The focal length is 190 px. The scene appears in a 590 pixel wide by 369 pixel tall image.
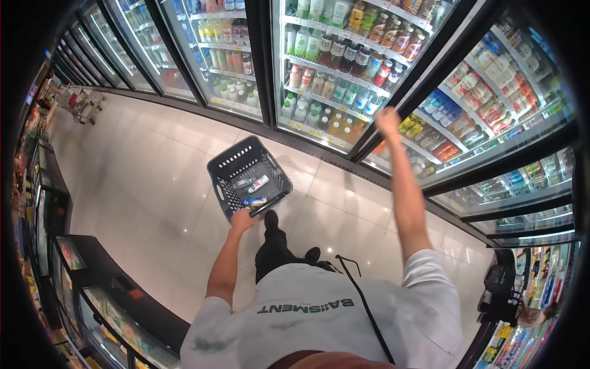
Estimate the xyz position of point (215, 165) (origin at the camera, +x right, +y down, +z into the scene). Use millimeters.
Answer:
(-545, -165, 1130)

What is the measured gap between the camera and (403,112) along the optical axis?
0.665m

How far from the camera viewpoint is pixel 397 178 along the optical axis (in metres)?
0.442

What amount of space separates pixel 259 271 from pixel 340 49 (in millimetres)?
1079

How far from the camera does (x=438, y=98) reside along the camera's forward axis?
73.0 cm

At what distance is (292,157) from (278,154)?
0.135 m

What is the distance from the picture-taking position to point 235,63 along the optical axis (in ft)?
3.485

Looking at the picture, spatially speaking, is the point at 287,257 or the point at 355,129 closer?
the point at 287,257

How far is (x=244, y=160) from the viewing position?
4.490 feet

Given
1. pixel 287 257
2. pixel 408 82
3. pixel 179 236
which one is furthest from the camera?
pixel 179 236

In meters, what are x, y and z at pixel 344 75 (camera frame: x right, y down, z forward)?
(0.242, -0.619, 0.854)

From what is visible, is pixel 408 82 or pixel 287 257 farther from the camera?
pixel 287 257

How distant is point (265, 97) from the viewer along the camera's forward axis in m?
0.998

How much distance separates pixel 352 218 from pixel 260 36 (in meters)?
1.421

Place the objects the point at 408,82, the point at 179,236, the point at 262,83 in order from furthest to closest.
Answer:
the point at 179,236 → the point at 262,83 → the point at 408,82

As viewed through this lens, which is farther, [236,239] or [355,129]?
[355,129]

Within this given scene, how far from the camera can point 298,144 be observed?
1.602 m

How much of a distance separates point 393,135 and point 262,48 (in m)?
0.632

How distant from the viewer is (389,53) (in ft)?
2.013

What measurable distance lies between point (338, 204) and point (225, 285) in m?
1.224

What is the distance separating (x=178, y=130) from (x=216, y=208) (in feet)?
3.266

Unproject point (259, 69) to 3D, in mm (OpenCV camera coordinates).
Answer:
(-193, -595, 771)

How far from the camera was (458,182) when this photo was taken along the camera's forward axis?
3.687ft
